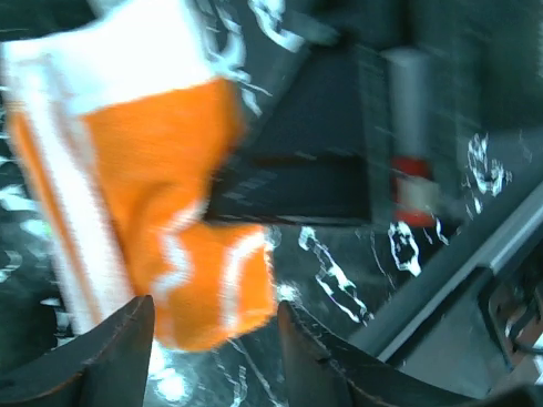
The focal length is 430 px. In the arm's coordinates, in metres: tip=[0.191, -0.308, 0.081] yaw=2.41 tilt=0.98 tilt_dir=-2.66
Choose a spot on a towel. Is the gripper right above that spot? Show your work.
Towel: pixel (124, 120)
Spot straight below the gripper: (192, 307)
Offset right in the image ≈ -0.027 m
Offset up in the image ≈ 0.068 m
Image right, in the arm's axes = (cos(yaw), sin(yaw)) = (cos(2.41), sin(2.41)) = (-0.744, 0.668)
Image up, in the arm's axes = (-sin(yaw), cos(yaw)) = (-0.668, -0.744)
Move = offset right * image right + offset up * image up = -0.027 * (-0.744, 0.668) + 0.068 * (-0.668, -0.744) = (-0.025, -0.069) m
Goal = tip + move = (0.191, -0.308) + (-0.025, -0.069) = (0.166, -0.377) m
Length of the move = sqrt((-0.025)^2 + (-0.069)^2) = 0.073 m
Lined up (within 0.02 m)? 0.073 >= 0.02, so no
